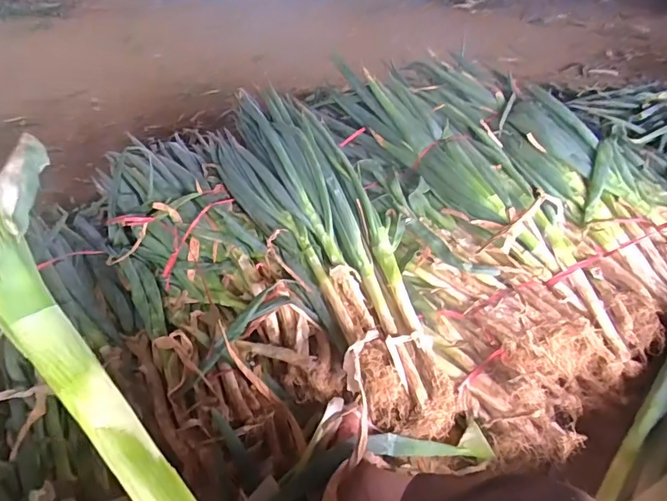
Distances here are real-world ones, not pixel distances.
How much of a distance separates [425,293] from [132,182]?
0.88m

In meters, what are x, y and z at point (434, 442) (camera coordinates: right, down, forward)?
(0.197, 0.374, 0.907)

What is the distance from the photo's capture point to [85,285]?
1201 mm

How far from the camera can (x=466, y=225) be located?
1.20 meters

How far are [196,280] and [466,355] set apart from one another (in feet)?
2.12

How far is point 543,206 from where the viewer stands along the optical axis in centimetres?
116.6

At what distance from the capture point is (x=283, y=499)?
28.69 inches

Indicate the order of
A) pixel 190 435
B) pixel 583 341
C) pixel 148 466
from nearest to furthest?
pixel 148 466, pixel 190 435, pixel 583 341

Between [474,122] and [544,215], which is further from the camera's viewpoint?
[474,122]

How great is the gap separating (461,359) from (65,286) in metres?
0.95

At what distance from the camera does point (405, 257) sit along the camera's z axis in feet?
3.78

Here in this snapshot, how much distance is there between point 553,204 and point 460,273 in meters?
0.32

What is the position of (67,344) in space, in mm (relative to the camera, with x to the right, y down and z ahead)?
(-149, 52, 261)

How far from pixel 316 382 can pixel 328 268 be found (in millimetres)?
255

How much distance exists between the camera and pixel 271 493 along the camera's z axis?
2.527ft

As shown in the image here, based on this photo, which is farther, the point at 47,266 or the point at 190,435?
the point at 47,266

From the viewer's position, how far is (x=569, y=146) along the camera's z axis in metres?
1.34

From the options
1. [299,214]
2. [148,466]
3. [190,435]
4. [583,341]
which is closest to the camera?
[148,466]

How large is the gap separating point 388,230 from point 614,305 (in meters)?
0.53

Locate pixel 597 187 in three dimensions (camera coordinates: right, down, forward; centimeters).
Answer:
(72.2, -17.2, 127.5)

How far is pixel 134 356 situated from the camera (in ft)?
3.41

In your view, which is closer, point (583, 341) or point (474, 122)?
point (583, 341)

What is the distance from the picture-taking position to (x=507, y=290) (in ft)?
3.47
